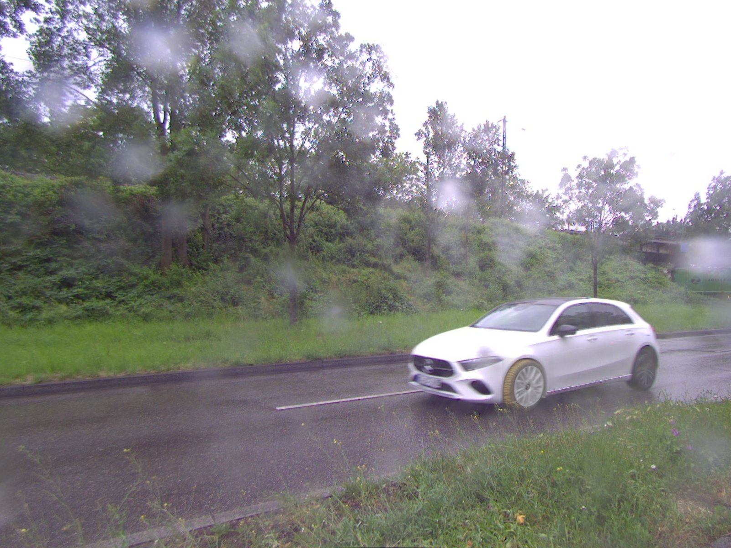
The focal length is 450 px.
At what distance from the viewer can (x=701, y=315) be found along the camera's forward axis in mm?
18688

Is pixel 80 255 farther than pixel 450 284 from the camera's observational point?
No

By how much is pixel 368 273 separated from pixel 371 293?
2.57m

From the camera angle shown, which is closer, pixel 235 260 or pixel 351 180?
pixel 351 180

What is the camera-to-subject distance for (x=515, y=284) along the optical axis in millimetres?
22869

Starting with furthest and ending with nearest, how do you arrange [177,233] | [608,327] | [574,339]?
[177,233]
[608,327]
[574,339]

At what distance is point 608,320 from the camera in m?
6.73

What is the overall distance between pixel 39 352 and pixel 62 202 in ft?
42.5

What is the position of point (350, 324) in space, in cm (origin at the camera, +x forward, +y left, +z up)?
(1437, 46, -153)

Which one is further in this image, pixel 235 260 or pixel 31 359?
pixel 235 260

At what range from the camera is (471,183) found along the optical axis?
2550 cm

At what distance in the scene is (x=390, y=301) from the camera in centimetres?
1778

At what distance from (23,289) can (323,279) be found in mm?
10150

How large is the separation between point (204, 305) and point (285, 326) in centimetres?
383

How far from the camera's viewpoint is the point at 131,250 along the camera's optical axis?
17051 millimetres

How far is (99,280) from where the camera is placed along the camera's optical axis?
1573 centimetres

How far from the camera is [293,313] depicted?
45.8ft

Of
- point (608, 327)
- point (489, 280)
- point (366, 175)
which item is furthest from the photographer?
point (489, 280)

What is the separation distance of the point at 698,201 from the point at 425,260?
1994cm

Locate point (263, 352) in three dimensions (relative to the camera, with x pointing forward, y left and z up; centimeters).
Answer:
(950, 212, -158)

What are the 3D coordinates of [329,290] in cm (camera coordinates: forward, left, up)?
(1789, 140, -63)

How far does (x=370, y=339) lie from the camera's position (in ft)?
36.0

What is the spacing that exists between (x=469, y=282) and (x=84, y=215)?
17.4m
